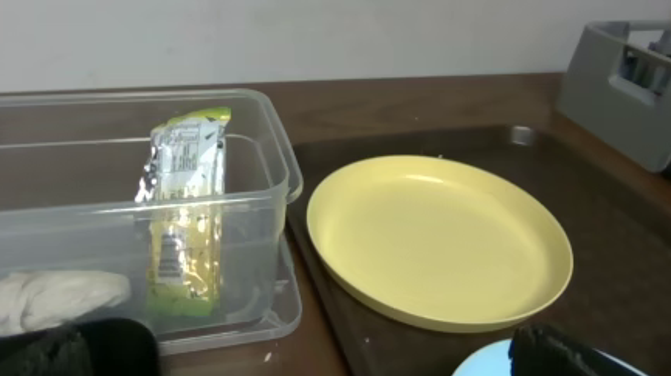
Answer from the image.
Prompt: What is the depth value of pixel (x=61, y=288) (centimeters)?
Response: 24.5 cm

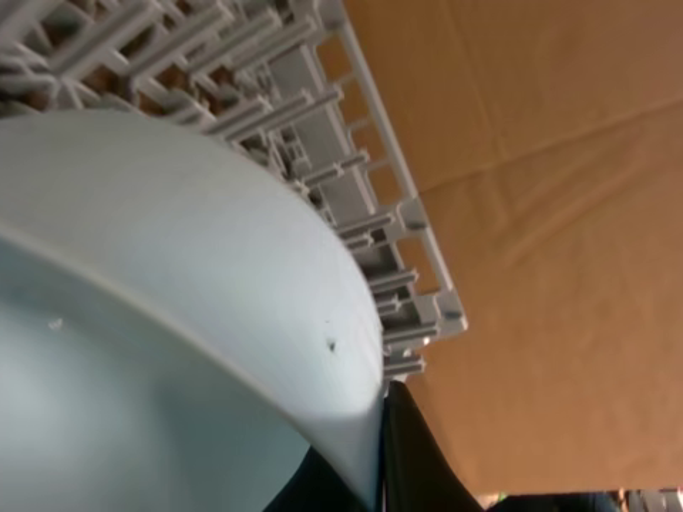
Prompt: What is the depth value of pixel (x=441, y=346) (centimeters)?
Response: 55.5 cm

